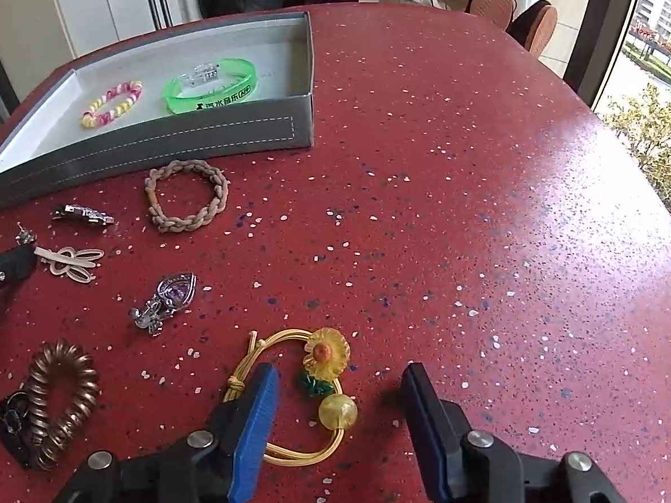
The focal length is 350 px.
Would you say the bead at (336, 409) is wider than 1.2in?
No.

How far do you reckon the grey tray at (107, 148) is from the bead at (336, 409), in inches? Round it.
Approximately 8in.

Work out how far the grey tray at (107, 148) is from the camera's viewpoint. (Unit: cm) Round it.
Approximately 17cm.

